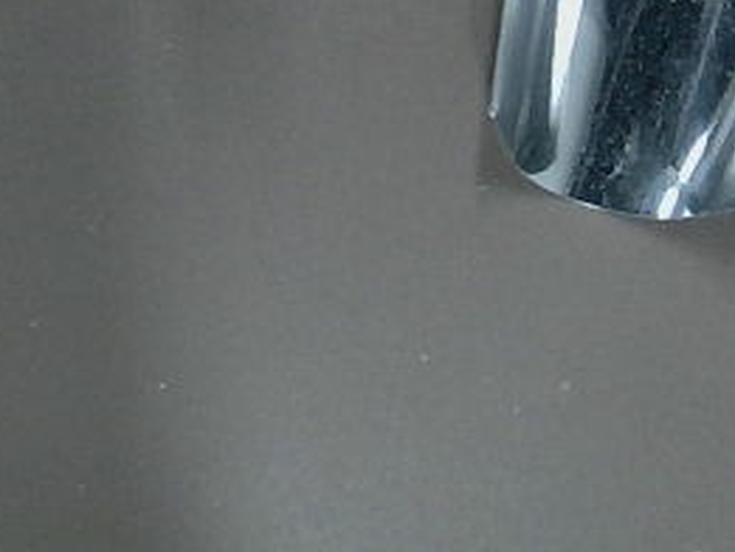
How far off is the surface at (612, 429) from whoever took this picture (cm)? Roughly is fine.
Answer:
Roughly 33 centimetres.
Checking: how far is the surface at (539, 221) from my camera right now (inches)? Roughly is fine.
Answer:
That's 13 inches.
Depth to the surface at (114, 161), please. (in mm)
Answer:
I'd estimate 320 millimetres.
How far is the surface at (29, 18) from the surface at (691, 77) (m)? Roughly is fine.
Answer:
Somewhere around 0.16 metres.
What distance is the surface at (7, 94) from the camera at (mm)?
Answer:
Close to 316 millimetres.
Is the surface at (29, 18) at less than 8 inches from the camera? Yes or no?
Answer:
no
